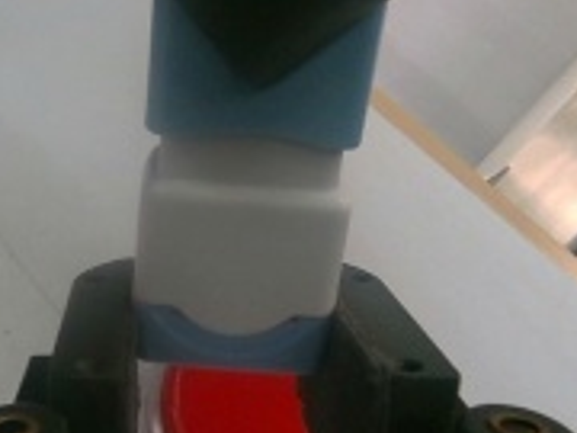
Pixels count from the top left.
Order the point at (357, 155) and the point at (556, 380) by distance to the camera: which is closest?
the point at (556, 380)

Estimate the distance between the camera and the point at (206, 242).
3.0 inches

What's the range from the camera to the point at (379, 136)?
16.7 inches

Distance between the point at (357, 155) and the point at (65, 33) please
6.4 inches

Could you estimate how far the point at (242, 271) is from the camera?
3.1 inches

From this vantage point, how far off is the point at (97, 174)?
9.7 inches

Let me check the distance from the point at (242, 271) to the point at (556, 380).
11.0 inches

